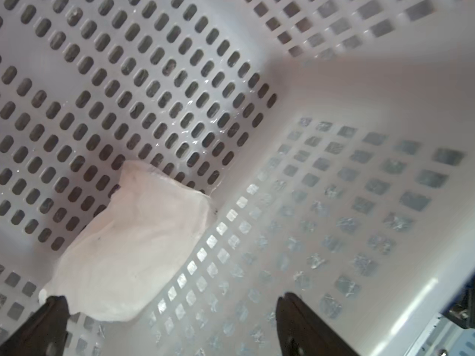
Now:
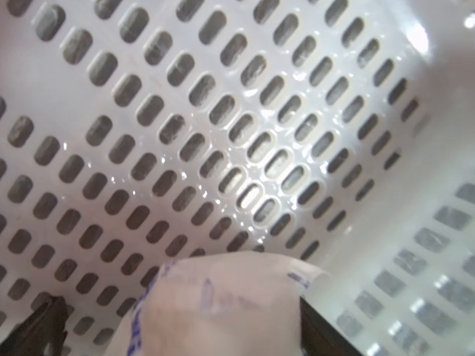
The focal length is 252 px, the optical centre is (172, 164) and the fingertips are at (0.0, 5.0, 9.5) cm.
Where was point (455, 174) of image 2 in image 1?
[289, 127]
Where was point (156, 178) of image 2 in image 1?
[116, 128]
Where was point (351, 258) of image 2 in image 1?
[237, 180]
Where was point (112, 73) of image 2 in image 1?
[91, 67]
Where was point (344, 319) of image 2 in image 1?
[233, 212]
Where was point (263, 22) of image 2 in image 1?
[172, 42]
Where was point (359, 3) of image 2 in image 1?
[225, 32]
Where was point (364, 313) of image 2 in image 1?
[240, 208]
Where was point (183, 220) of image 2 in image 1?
[133, 155]
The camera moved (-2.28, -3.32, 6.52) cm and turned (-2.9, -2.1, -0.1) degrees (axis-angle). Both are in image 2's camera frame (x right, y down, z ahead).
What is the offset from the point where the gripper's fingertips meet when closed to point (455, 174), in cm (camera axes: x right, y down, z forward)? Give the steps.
Same point in image 1: (289, 127)
Lens distortion: small
Without the rotation = (289, 127) rotated by (2.9, 2.1, 0.1) degrees = (302, 113)
Disparity in x = 302 - 455 = -153 px
Pixels from centre = 302 - 172 = 130 px
Depth = (focal length * move right - pixels from centre * move ahead) / disparity = (252 * (-2.28) - 130 * 6.52) / (-153) = (-574.56 - 847.6) / (-153) = -1422.16 / (-153) = 9.3 cm
Right of the camera = (x - centre x) * depth / focal length = (455 - 172) * 9.3 / 252 = 10.4 cm
Down from the camera = (y - centre y) * depth / focal length = (174 - 164) * 9.3 / 252 = 0.4 cm
Offset = (right, down, depth) - fingertips = (10.4, 0.4, 9.3) - (0.0, 5.0, 9.5) = (10.4, -4.6, -0.2) cm
If I closed now, would that point be between the fingertips? no
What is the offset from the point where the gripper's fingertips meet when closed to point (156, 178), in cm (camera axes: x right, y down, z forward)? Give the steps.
Same point in image 1: (116, 128)
Lens distortion: small
Without the rotation = (116, 128) rotated by (2.9, 2.1, 0.1) degrees = (125, 115)
Disparity in y = 115 - 178 = -63 px
Pixels from centre = 115 - 164 = -49 px
Depth = (focal length * move down - pixels from centre * move ahead) / disparity = (252 * (-3.32) - (-49) * 6.52) / (-63) = (-836.64 - (-319.48)) / (-63) = -517.16 / (-63) = 8.2 cm
Right of the camera = (x - centre x) * depth / focal length = (156 - 172) * 8.2 / 252 = -0.5 cm
Down from the camera = (y - centre y) * depth / focal length = (178 - 164) * 8.2 / 252 = 0.5 cm
Offset = (right, down, depth) - fingertips = (-0.5, 0.5, 8.2) - (0.0, 5.0, 9.5) = (-0.5, -4.5, -1.3) cm
If I closed now, would that point be between the fingertips? no
